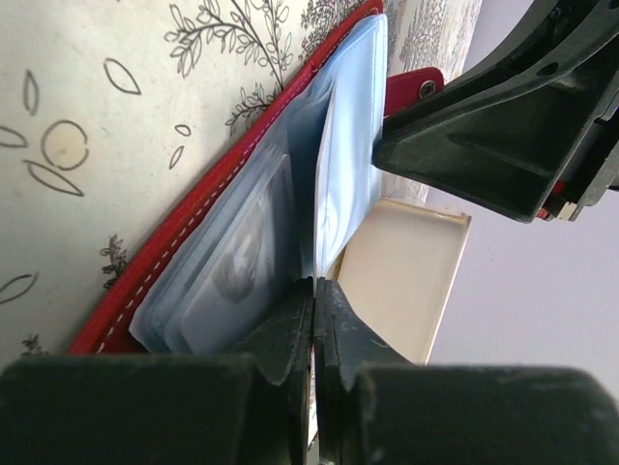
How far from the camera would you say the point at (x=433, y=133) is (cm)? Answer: Roughly 18 centimetres
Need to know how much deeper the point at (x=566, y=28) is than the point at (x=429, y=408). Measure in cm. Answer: Roughly 15 centimetres
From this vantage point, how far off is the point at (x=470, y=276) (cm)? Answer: Roughly 77 centimetres
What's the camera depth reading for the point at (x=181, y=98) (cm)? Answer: Roughly 8 centimetres
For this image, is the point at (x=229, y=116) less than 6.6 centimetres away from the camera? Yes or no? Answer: No
